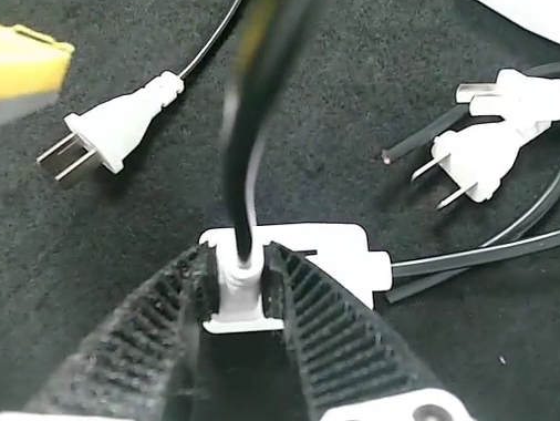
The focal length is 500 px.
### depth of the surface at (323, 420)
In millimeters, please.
I'd say 78 mm.

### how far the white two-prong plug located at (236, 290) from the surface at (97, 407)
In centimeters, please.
~4.8 cm

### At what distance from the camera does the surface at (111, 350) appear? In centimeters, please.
I'd say 9.1 cm.

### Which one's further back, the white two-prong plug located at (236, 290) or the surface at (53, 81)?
Probably the white two-prong plug located at (236, 290).

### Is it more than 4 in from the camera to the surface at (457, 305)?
Yes.

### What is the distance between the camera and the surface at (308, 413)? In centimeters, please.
Approximately 8.1 cm.

